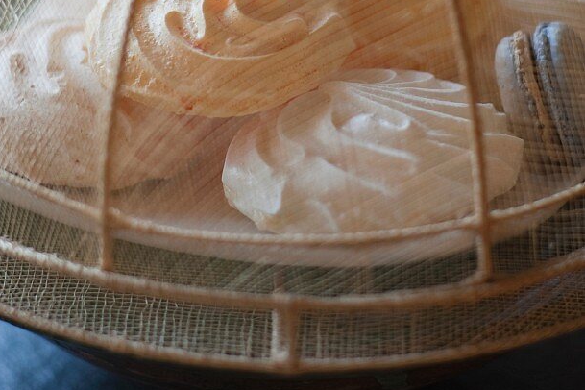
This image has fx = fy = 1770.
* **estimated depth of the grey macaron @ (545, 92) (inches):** 21
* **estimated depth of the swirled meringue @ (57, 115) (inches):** 22
